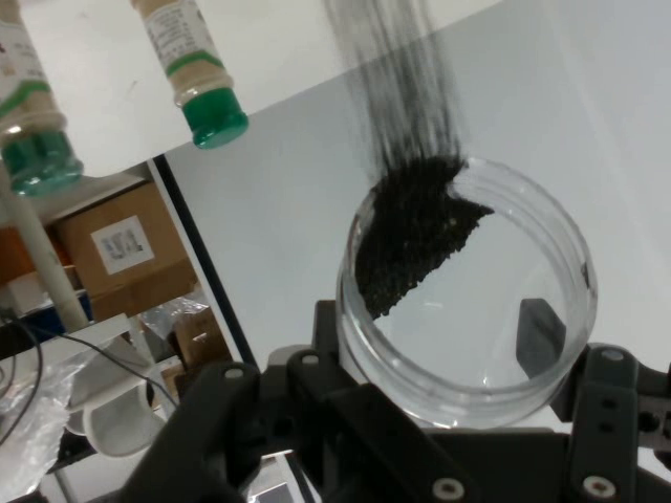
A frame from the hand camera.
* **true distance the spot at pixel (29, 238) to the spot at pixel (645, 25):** 1.003 meters
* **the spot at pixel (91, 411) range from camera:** 2.027 meters
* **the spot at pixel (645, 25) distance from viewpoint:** 0.870 meters
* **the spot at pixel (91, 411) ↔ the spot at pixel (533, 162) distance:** 1.655 meters
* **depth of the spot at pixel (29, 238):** 1.083 meters
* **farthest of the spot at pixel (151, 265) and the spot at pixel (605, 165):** The spot at pixel (151, 265)
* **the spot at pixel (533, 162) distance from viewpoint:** 0.928 meters
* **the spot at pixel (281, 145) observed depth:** 0.966 meters
